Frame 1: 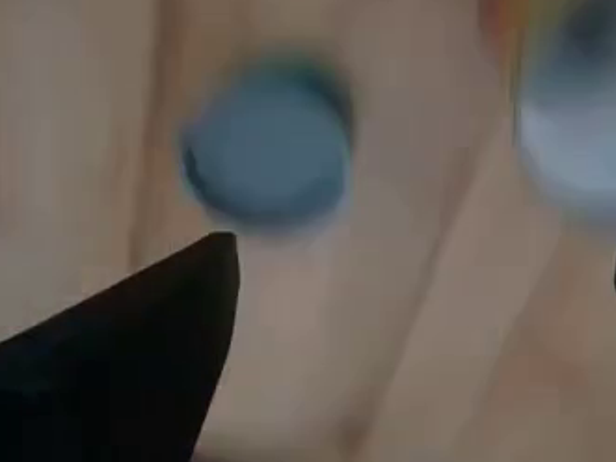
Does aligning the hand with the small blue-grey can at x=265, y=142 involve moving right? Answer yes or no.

No.

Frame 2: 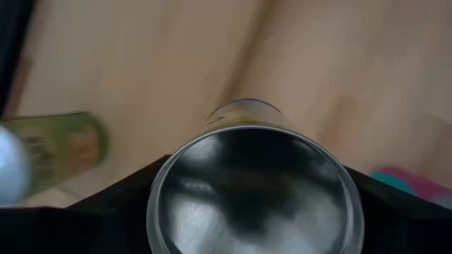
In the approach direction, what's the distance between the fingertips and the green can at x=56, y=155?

Approx. 5.6 cm.

